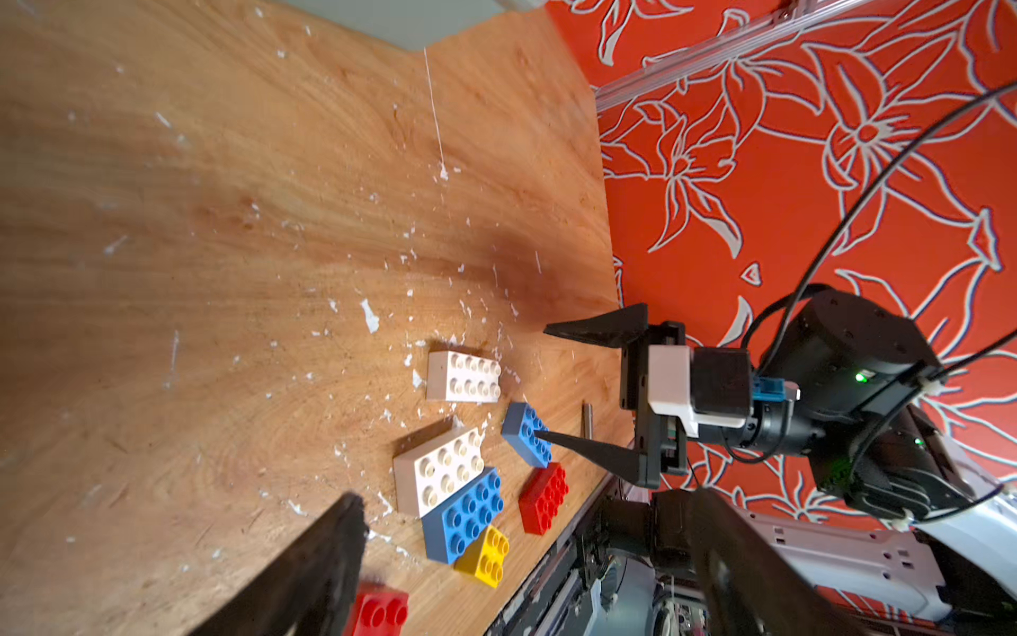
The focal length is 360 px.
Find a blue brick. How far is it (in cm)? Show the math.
Position in the image: (461, 518)
Edge pixels: (426, 549), (500, 491)
Size in pixels = √((500 - 426)² + (549 - 491)²) = 94 px
True size ≈ 6.5 cm
Distance from the camera = focal length × true size / size in pixels = 360 × 6.5 / 94 = 24.9 cm
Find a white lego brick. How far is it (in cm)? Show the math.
Position in the image: (439, 467)
Edge pixels: (396, 492), (480, 451)
Size in pixels = √((480 - 396)² + (492 - 451)²) = 93 px
True size ≈ 6.3 cm
Distance from the camera = focal length × true size / size in pixels = 360 × 6.3 / 93 = 24.4 cm
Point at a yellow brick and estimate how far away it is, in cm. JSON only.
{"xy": [482, 562], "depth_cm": 25.1}
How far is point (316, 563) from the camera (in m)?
0.074
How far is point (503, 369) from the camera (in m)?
0.339
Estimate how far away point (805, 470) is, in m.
0.634
